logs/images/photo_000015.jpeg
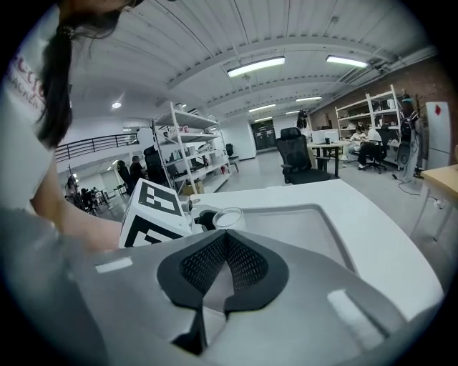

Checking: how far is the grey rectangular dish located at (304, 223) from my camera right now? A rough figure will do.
about 20 cm
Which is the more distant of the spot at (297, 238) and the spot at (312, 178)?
the spot at (312, 178)
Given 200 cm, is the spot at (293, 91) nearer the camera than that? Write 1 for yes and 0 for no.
0
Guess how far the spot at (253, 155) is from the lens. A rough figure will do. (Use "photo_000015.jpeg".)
about 506 cm
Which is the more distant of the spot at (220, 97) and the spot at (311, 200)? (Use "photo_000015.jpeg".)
the spot at (220, 97)
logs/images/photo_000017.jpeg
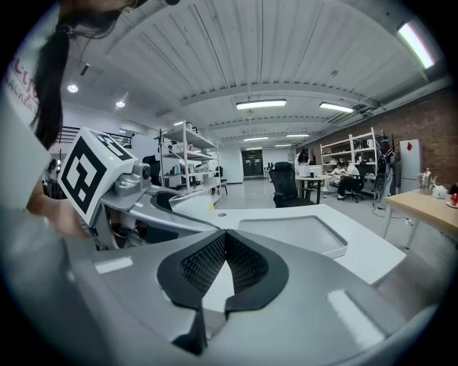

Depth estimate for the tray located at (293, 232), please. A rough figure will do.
about 34 cm
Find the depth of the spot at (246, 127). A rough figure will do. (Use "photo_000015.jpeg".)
about 480 cm
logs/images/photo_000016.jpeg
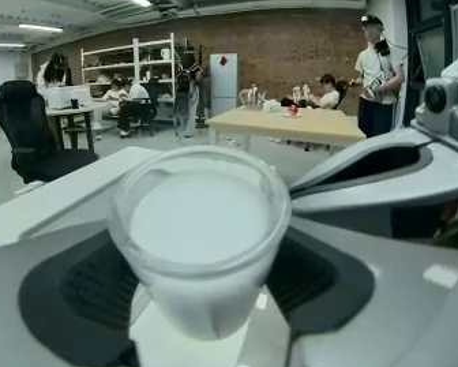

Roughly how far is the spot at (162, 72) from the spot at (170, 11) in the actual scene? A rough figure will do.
about 131 cm
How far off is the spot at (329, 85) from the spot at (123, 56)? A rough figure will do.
about 436 cm
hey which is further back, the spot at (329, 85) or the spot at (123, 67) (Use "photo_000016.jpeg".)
the spot at (123, 67)
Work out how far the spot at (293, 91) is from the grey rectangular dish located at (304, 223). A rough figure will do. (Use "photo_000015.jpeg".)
about 539 cm
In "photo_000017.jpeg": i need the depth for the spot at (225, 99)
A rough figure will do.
about 236 cm
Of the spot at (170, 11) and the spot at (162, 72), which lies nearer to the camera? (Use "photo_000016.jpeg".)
the spot at (170, 11)
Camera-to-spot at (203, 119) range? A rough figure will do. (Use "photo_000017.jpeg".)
about 330 cm
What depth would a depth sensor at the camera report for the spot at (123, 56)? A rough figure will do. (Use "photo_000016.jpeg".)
about 372 cm
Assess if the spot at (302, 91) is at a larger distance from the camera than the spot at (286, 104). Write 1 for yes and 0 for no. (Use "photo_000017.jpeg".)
0
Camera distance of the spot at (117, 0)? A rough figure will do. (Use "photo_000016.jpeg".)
about 266 cm
